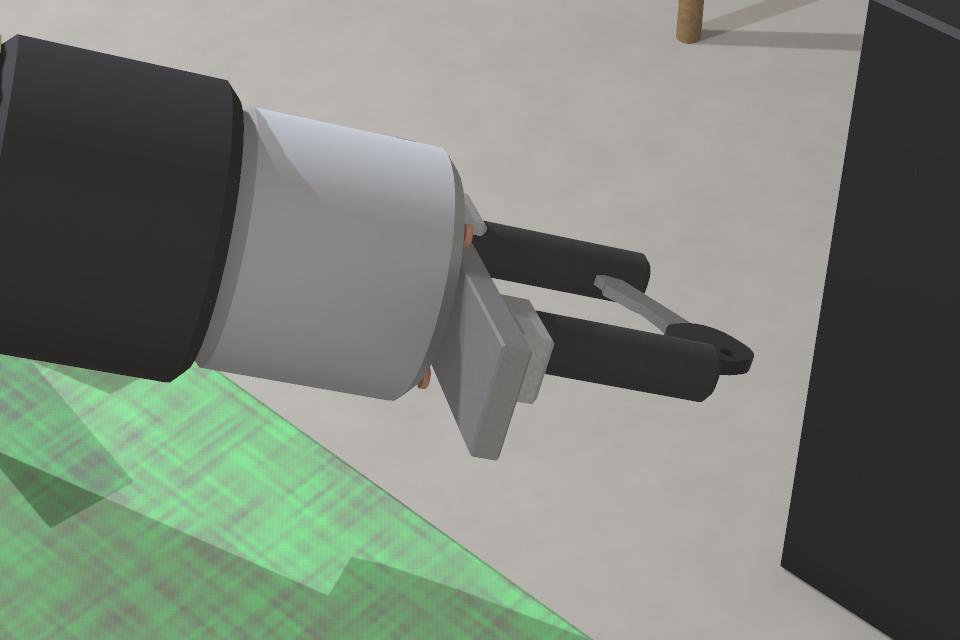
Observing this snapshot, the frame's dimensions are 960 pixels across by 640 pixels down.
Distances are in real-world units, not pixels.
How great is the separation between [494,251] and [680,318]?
0.045 meters

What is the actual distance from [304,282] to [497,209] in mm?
1584

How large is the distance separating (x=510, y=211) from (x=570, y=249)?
4.973ft

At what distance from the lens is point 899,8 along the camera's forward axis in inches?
47.63

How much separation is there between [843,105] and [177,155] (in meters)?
1.776

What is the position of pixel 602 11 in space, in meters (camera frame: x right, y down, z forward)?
(0.140, -0.353, 2.203)

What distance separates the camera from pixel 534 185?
198.5 cm

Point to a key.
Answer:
(677,326)

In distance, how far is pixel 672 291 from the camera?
1.869 meters

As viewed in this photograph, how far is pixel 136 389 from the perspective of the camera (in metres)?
0.609

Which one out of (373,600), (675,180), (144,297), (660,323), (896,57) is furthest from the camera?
(675,180)

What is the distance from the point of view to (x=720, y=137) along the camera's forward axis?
2038mm

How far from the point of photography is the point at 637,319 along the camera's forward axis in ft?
6.043

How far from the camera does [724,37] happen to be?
216.5 centimetres

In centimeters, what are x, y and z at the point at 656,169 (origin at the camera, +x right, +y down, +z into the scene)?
(18.4, -15.6, 200.1)

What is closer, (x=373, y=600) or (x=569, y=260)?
(x=569, y=260)

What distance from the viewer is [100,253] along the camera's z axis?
1.192ft

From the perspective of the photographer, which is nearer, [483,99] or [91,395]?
[91,395]
